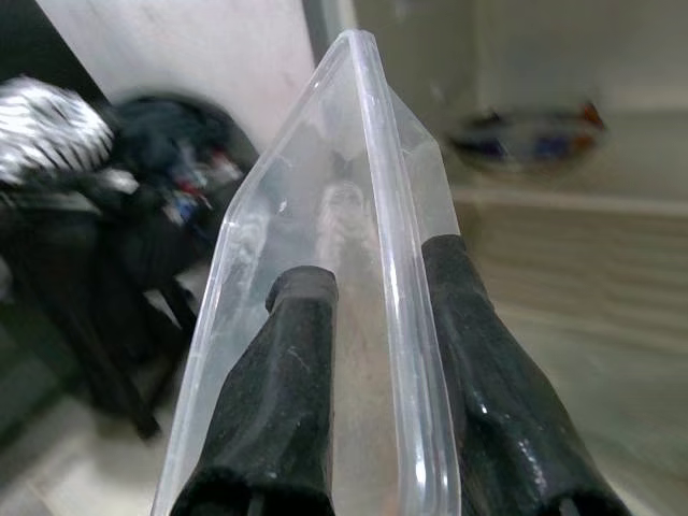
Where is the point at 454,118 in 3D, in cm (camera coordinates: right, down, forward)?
(12.7, -15.5, 50.0)

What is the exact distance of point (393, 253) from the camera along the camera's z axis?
8.6cm

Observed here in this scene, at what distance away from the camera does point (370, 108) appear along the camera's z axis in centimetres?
11.8

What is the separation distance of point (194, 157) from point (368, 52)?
872 mm

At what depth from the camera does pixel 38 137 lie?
751 millimetres

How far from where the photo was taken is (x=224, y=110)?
1.03m

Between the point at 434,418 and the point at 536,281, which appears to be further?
the point at 536,281

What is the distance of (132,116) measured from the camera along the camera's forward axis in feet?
3.00

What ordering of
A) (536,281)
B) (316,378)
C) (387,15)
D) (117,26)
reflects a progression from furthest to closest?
1. (117,26)
2. (536,281)
3. (387,15)
4. (316,378)

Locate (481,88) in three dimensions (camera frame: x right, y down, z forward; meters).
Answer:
(0.176, -0.212, 0.557)

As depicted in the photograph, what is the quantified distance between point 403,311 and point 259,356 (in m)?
0.03

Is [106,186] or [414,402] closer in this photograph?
[414,402]

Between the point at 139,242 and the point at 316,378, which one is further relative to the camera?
the point at 139,242

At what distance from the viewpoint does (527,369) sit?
0.06 m

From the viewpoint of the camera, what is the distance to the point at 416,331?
0.243 feet

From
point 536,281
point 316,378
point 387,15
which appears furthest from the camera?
point 536,281

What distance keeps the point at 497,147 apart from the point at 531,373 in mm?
414

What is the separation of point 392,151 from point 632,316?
18.10 inches

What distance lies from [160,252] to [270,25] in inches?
19.06

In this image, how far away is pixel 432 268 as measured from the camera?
0.09 metres

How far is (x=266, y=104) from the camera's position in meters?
0.95

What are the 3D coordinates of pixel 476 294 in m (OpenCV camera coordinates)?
(0.023, 0.007, 0.076)

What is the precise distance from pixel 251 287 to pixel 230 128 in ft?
3.05
